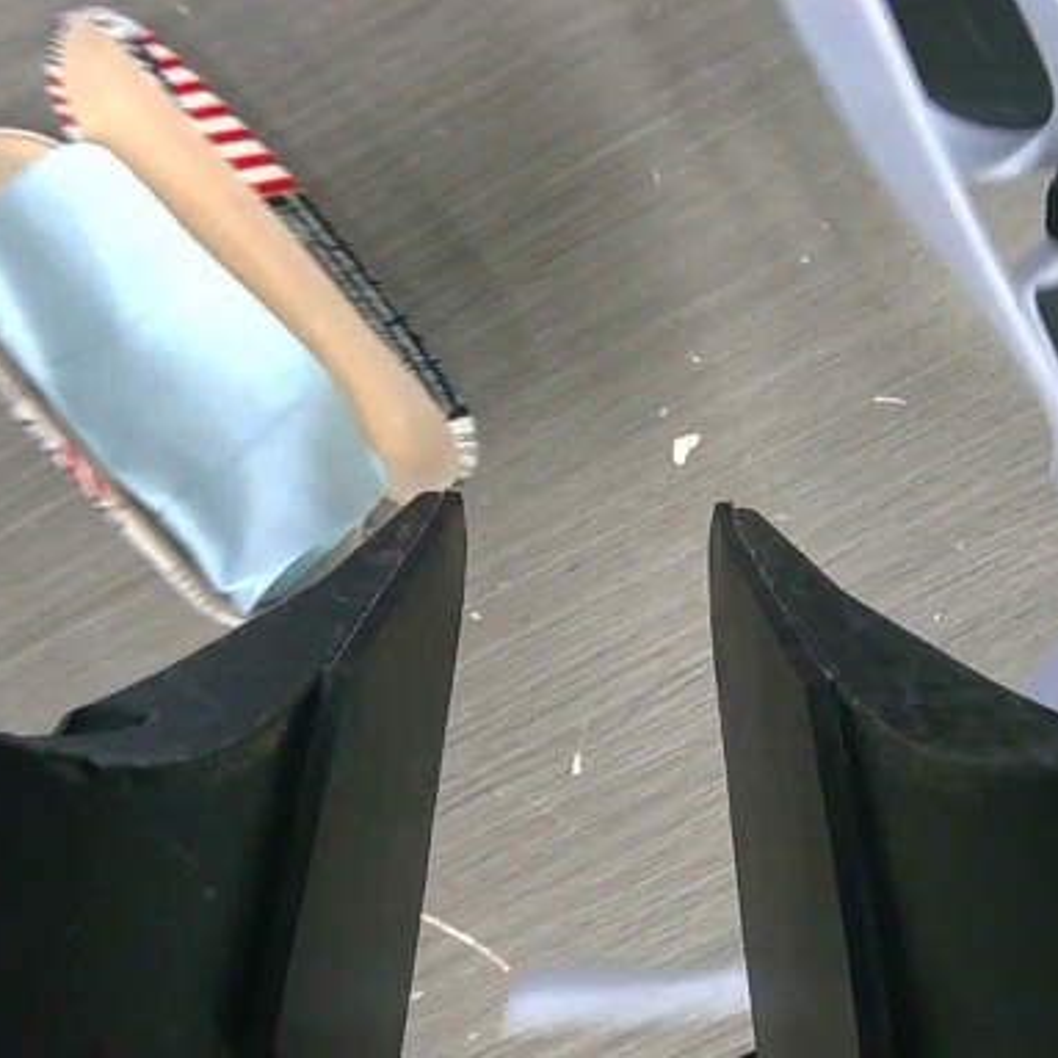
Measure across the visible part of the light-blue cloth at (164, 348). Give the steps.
Physical size ≈ 6.0 cm
Endpoints: (75, 434), (236, 281)
Apparent size = √((236 − 75)² + (434 − 281)²) = 222 px
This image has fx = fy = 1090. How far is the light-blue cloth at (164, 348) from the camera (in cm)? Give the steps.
Distance = focal length × physical size ÷ apparent size = 1090 × 6.0 ÷ 222 = 29.5 cm
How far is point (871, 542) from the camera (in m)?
0.336
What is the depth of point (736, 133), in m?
0.322
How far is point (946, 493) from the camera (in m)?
0.335
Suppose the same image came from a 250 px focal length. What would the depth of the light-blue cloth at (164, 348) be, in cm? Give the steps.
Distance = focal length × physical size ÷ apparent size = 250 × 6.0 ÷ 222 = 6.8 cm
